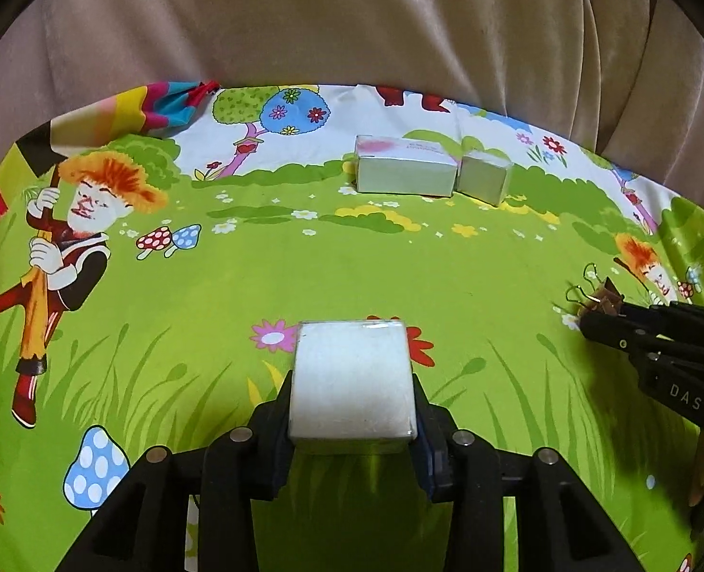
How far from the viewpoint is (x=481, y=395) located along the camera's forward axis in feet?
0.405

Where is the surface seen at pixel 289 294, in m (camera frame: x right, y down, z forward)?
(-0.036, 0.004, 0.165)

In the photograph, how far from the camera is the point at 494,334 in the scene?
14.9cm

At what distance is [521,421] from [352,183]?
235 mm

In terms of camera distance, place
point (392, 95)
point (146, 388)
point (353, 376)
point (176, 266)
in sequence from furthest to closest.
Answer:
point (392, 95)
point (176, 266)
point (146, 388)
point (353, 376)

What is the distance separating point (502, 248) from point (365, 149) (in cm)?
14.3

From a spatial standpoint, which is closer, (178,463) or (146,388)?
(178,463)

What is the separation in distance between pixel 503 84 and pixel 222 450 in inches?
19.45

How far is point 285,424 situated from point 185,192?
0.270 m

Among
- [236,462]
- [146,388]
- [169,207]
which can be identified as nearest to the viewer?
[236,462]

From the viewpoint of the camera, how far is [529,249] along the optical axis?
0.206 m

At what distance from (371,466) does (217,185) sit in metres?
0.282

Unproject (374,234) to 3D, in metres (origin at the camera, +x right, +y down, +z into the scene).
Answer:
(0.016, -0.036, 0.207)

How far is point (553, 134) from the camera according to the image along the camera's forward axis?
0.350 metres

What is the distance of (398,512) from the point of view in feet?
0.288

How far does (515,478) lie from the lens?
58mm

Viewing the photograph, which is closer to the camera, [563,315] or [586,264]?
[563,315]

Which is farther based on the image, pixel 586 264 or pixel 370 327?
pixel 586 264

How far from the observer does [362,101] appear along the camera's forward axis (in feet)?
1.159

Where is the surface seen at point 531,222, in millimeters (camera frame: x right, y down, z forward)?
(170, -63, 239)

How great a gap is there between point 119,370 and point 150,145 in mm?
286

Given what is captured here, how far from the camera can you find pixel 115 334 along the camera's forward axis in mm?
138

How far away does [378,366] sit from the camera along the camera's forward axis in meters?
0.097
